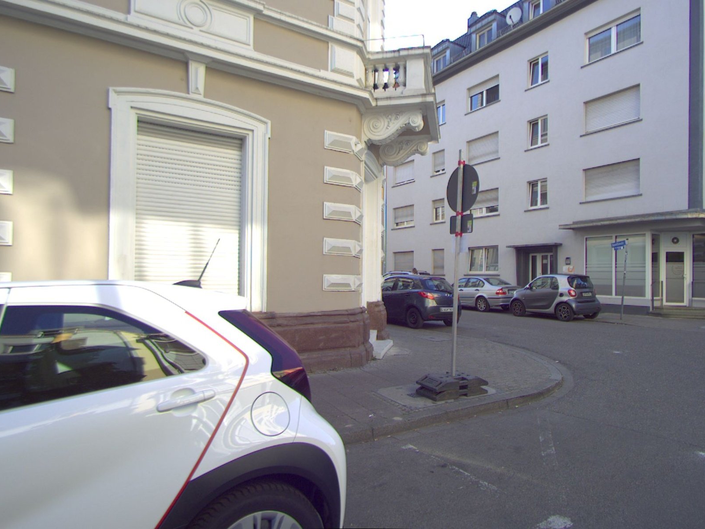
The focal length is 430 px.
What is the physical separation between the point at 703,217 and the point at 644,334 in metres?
7.62

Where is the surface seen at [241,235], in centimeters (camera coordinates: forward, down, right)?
(620, -40, -158)

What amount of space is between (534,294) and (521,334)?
5187 mm

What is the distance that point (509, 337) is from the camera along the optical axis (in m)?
10.2

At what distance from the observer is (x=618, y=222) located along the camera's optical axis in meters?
16.5

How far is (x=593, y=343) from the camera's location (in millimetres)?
9269

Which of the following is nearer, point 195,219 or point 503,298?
point 195,219

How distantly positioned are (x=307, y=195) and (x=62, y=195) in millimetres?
3096

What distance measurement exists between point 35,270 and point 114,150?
160cm

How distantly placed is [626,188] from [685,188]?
1.99 metres

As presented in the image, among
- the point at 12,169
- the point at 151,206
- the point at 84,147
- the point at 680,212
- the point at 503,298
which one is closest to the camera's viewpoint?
the point at 12,169

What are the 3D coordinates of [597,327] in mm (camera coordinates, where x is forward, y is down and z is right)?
(11488, 1627, 6575)

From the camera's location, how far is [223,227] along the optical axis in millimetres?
6269

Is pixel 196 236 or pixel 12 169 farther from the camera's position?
pixel 196 236

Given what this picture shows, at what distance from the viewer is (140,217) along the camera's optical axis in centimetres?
572

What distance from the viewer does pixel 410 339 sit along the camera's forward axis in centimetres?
927

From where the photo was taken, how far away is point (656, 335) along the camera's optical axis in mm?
10095

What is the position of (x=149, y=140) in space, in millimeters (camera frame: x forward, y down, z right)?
(5775, -1569, -2675)

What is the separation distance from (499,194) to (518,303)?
7.26 m

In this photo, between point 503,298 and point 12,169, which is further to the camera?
point 503,298

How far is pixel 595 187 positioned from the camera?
17.5 meters

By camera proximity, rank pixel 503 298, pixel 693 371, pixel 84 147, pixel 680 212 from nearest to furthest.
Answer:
pixel 84 147, pixel 693 371, pixel 680 212, pixel 503 298

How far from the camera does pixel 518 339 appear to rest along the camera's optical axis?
9960 millimetres
